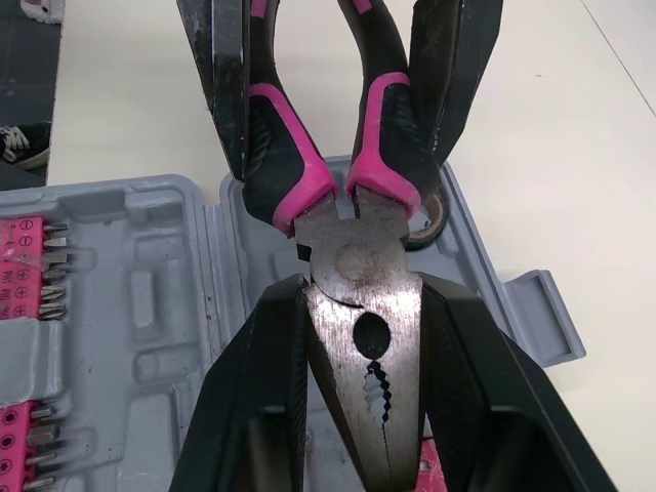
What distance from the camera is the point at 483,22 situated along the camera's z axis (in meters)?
0.09

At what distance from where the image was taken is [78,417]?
15.4 cm

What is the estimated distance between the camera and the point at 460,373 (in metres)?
0.06

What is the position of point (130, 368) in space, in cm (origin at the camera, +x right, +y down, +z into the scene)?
(-8.1, 5.0, 16.3)

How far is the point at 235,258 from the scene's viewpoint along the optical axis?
0.18m

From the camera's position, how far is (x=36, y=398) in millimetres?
149

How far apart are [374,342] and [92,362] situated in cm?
13.6

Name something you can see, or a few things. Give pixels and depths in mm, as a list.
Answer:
- tape roll (433, 214): 211 mm

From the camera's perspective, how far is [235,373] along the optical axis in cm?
6.5

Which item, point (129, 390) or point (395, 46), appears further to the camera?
point (129, 390)

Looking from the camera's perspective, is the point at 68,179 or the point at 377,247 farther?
the point at 68,179

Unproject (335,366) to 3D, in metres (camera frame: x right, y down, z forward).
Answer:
(0.002, 0.023, 0.077)

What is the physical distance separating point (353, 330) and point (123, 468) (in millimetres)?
118

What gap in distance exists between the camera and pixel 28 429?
0.14 meters

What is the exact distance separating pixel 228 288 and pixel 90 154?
113 millimetres

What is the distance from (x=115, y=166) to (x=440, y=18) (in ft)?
0.61

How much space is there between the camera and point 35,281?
0.17 m
